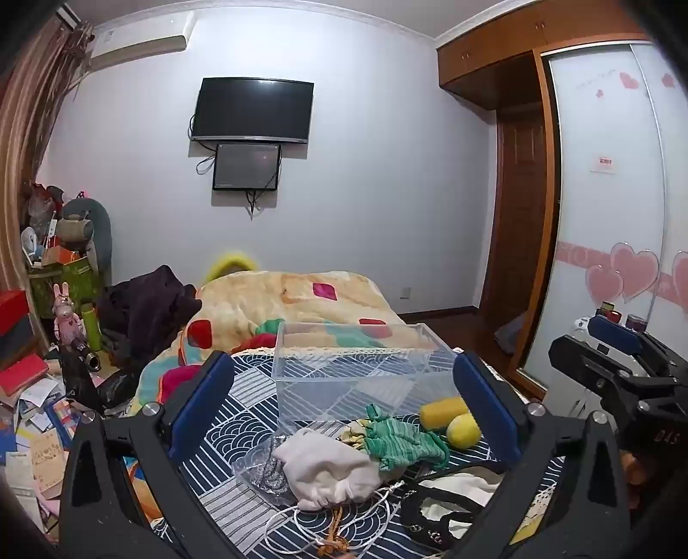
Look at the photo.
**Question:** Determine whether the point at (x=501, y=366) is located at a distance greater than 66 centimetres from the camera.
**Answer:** Yes.

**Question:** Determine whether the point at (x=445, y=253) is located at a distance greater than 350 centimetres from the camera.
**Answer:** No.

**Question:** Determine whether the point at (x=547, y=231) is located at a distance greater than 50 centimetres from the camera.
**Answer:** Yes.

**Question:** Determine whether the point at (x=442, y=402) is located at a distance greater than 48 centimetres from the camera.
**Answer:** No.

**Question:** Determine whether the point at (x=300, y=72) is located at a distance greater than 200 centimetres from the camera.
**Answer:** No.

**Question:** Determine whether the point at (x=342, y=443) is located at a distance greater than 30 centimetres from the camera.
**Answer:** No.

